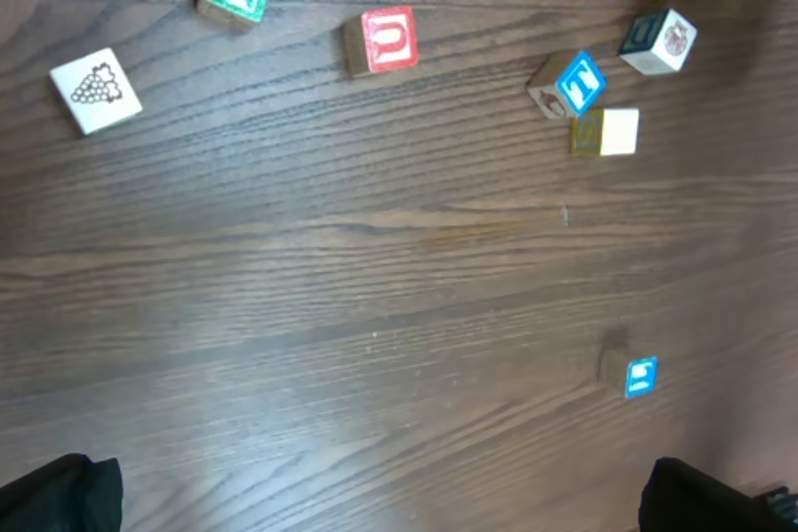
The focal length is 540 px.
the blue-topped cube at column 566, row 84 L-R distance from jaws (centimeters) = right by 13.3
the yellow cube at column 604, row 137 left-right relation to gripper = right
the yellow cube at column 604, row 137 approach depth from the fingertips (centimeters) = 29.8
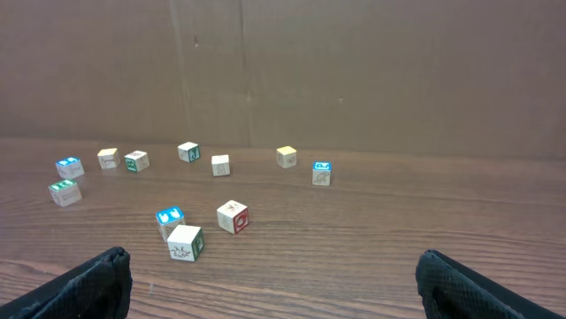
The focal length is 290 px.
the pale wooden cube at column 186, row 240 L-R distance from jaws (centimeters) = left by 11.1
the pale wooden cube at column 186, row 240 approach depth from the fingertips (centimeters) = 19.1
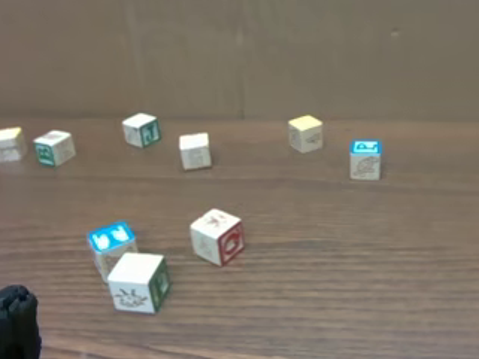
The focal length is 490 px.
the pale wooden cube at column 217, row 237 L-R distance from jaws (centimeters) = left by 5.9
the pale wooden cube at column 217, row 237 approach depth from the fingertips (centimeters) = 23.7
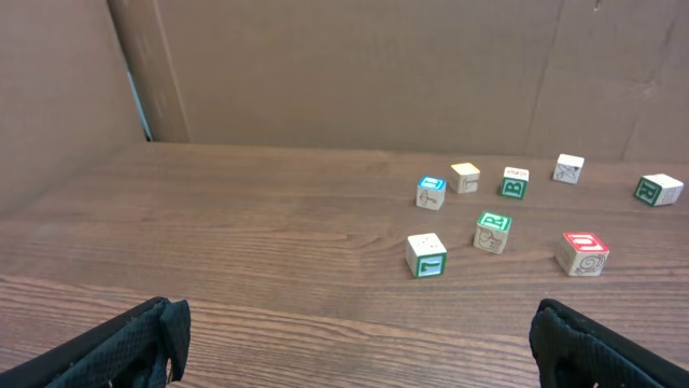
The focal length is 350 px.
the teal-topped cube at column 515, row 177 L-R distance from jaws (centimeters) = right by 22.4
the teal-topped cube at column 515, row 177 approach depth from the fingertips (centimeters) = 35.2
